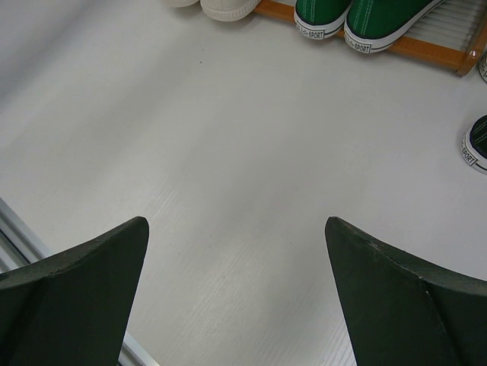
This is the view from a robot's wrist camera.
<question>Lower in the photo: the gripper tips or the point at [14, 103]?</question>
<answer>The gripper tips.</answer>
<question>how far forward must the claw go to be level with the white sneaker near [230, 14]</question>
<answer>36.7 cm.</answer>
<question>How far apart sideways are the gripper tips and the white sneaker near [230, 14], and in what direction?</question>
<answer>1.3 cm to the left.</answer>
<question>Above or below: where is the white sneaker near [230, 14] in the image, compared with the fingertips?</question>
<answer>Above.</answer>
